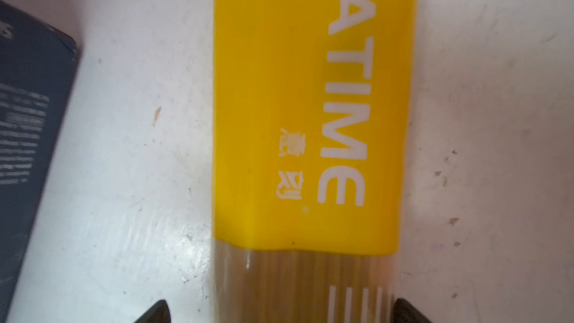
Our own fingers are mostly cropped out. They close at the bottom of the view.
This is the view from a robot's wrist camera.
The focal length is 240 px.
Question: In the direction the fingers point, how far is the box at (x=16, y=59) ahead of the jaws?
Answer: About 51 millimeters along the axis.

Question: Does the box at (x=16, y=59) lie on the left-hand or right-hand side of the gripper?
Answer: Left, as far as I can tell.

